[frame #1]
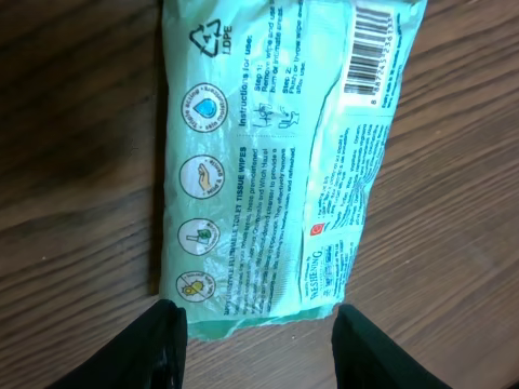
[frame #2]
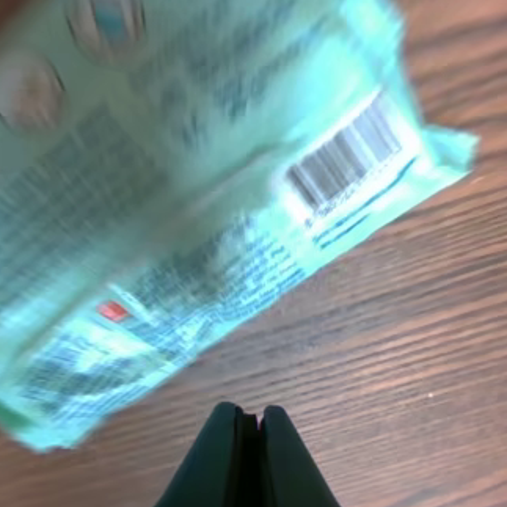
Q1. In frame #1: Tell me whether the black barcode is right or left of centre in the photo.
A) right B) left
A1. A) right

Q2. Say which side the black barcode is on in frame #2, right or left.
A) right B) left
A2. A) right

